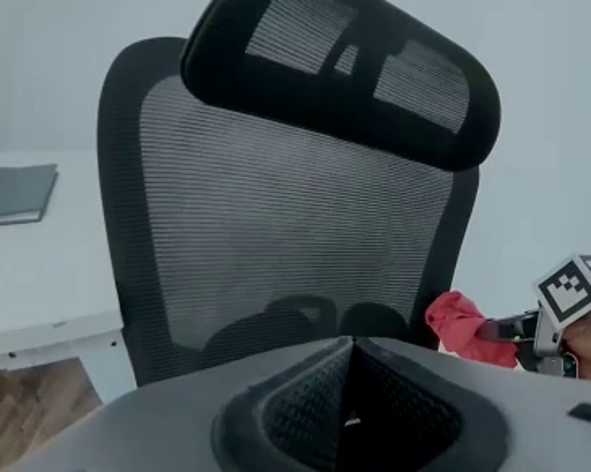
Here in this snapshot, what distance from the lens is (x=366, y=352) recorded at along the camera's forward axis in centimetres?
9.4

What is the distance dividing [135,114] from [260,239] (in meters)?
0.183

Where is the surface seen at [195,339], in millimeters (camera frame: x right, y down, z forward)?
(-112, 113, 262)

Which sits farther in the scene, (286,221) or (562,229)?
(562,229)

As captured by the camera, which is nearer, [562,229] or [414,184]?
[414,184]

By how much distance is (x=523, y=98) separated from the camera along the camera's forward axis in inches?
16.60

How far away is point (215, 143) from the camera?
243mm

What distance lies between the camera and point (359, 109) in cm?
24.1

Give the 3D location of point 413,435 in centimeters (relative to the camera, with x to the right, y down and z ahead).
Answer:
(3.7, 7.1, 6.6)

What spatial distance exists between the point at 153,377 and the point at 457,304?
0.407 m

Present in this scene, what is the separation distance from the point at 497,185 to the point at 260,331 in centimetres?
67.3

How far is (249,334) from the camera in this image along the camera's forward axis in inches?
10.97

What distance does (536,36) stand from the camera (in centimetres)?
33.9

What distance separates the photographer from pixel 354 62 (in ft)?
0.709

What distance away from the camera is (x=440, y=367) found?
2.82 inches

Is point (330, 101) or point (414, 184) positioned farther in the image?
point (414, 184)

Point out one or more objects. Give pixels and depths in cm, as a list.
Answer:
- red cloth [468,328]: 28.9 cm

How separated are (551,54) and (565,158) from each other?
34.1 centimetres
